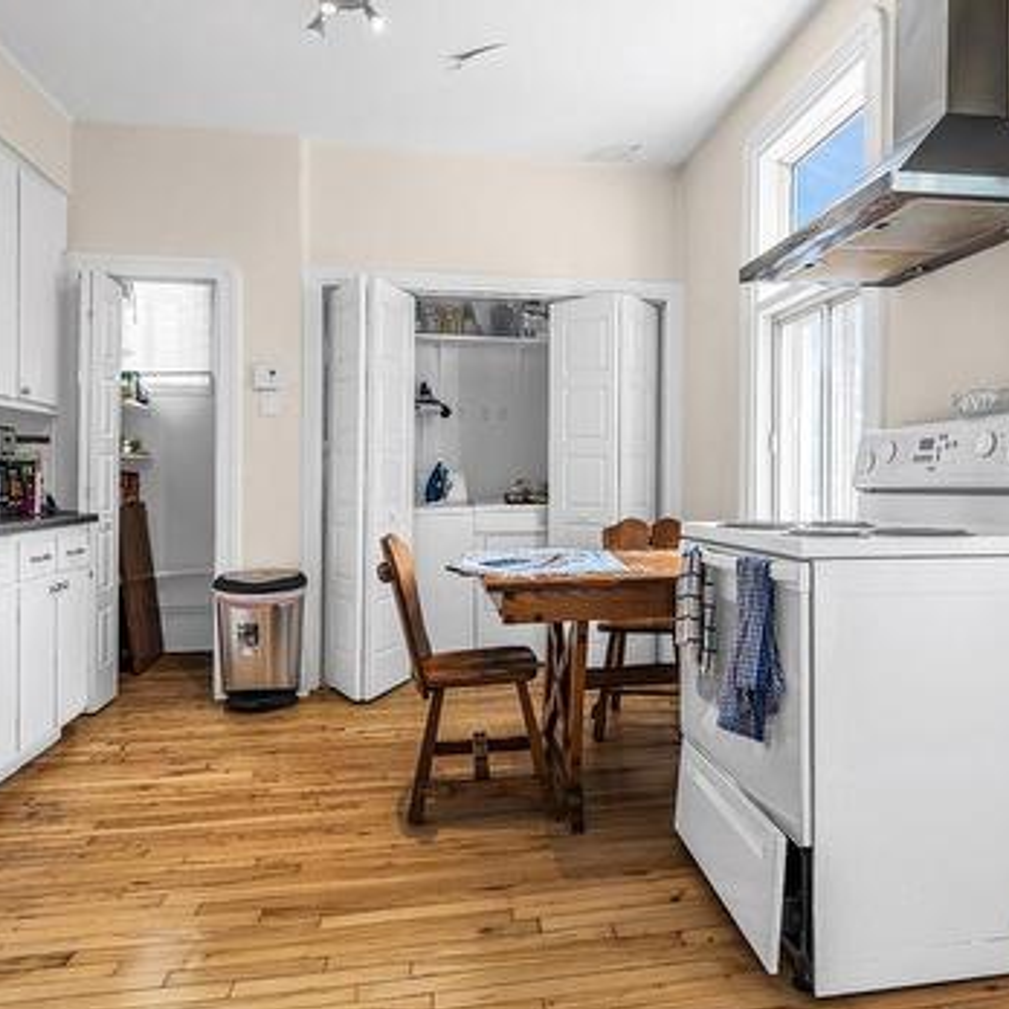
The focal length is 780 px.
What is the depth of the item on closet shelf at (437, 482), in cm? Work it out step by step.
Opposite edges: (442, 460), (429, 504)
Real span ≈ 29.2 cm
Span in the image = √((442 - 429)² + (504 - 460)²) = 46 px
Depth = focal length · real span / span in the image = 780 · 29.2 / 46 = 495.1 cm
